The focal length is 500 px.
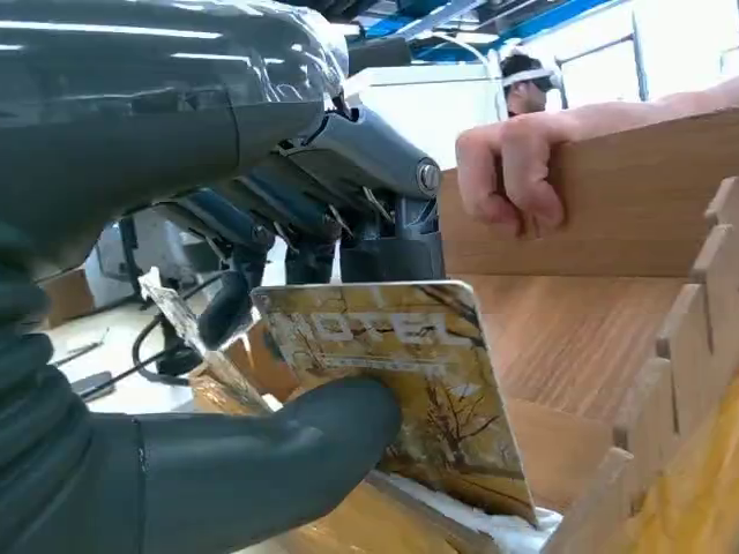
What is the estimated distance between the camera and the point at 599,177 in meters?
0.20

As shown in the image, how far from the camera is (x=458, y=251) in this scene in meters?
0.28

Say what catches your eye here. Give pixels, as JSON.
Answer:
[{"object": "notched side wall", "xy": [709, 346]}, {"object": "yellow-brown printed hotel card", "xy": [409, 381]}]

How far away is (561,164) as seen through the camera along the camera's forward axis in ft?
0.69

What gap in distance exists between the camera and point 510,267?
0.829ft
